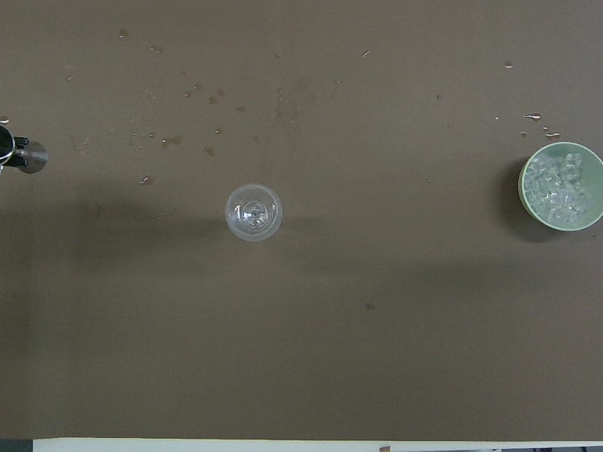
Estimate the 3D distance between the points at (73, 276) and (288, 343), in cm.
35.2
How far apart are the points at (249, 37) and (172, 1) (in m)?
0.142
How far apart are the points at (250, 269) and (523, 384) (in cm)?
45.3
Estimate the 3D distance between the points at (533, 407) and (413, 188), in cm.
37.7
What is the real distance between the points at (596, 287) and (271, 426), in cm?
55.2
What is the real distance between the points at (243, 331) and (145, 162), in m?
0.309
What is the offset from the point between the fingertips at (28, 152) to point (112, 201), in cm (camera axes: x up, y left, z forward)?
-7.0, -3.2, 22.7
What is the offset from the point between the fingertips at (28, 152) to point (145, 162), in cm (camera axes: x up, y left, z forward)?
-0.8, -8.2, 23.3
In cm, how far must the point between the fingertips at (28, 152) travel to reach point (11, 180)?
26.2
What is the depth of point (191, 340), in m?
0.826
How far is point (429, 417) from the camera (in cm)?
81.5
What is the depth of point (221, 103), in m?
0.874
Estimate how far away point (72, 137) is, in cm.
86.3
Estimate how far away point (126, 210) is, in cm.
85.1
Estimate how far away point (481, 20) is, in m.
0.885
